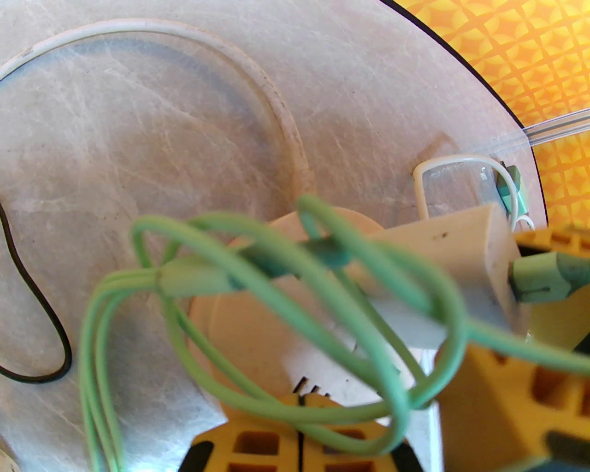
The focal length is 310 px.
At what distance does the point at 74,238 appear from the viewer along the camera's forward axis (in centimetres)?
9.0

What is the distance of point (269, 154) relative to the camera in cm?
13.7

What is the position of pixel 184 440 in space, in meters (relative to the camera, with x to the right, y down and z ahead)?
(-0.043, 0.078, 0.099)

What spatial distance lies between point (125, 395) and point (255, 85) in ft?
0.49

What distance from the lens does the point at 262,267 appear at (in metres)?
0.06

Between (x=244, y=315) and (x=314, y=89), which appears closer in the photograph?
(x=244, y=315)

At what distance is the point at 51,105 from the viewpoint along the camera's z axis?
8.5 cm

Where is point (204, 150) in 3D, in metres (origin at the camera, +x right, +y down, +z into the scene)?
(-0.036, -0.040, 0.121)

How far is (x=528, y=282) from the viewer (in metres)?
0.06

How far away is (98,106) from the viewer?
9.7cm

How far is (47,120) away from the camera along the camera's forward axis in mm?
85

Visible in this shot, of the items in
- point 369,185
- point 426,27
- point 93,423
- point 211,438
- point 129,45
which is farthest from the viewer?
point 426,27

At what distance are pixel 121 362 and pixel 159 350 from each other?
16mm

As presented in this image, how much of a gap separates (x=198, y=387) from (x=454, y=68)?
0.40 meters

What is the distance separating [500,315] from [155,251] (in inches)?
4.44

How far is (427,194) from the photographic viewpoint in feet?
0.65

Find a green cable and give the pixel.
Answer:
(193, 279)

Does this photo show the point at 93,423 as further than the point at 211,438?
Yes
